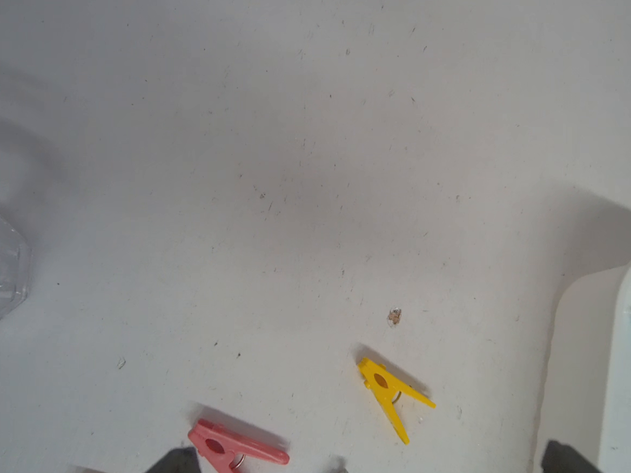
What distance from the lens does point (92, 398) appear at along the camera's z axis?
0.681ft

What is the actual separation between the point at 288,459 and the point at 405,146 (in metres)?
0.213

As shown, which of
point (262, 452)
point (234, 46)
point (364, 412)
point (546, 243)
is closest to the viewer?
point (262, 452)

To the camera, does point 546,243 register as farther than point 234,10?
Yes

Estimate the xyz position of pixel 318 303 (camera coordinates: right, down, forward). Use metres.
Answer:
(0.003, 0.041, 0.239)

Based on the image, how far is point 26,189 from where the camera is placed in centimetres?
21.7

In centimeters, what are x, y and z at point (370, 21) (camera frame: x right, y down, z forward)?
(4.5, -15.9, 28.2)

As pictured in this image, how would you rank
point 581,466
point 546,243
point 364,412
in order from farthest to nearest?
point 546,243 > point 364,412 > point 581,466

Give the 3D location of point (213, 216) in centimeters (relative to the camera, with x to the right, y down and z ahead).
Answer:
(-6.4, -1.2, 23.5)

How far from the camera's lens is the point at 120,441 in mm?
207

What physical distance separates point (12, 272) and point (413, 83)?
0.915ft

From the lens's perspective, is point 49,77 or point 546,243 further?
point 546,243

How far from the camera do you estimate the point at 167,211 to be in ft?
0.755

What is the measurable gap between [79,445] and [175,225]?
0.122 metres

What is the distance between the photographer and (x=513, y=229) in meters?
0.278

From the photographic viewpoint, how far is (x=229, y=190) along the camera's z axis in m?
0.240

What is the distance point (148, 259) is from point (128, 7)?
15.9 centimetres

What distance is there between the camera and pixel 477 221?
27.2 cm

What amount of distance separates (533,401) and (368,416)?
0.127 metres

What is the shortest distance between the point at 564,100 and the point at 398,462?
31.2 centimetres

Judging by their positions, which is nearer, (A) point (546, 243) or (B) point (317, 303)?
(B) point (317, 303)

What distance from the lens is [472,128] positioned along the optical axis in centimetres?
28.5

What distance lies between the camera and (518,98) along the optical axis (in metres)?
0.301
